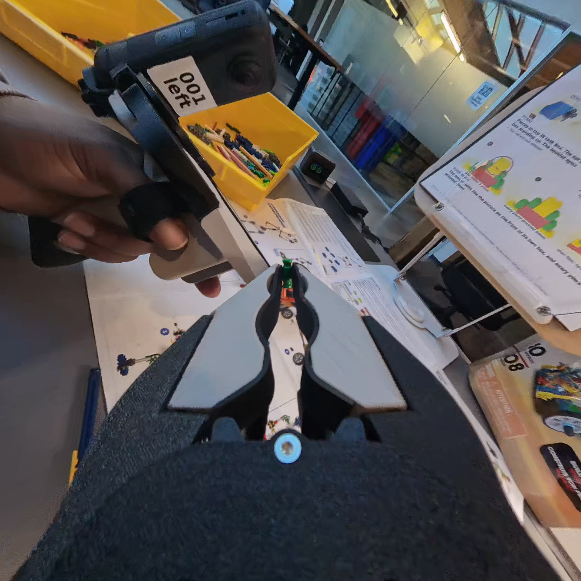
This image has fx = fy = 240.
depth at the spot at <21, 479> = 12.2 cm
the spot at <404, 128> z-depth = 400.8 cm
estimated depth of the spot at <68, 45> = 29.4 cm
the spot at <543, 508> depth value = 30.6 cm
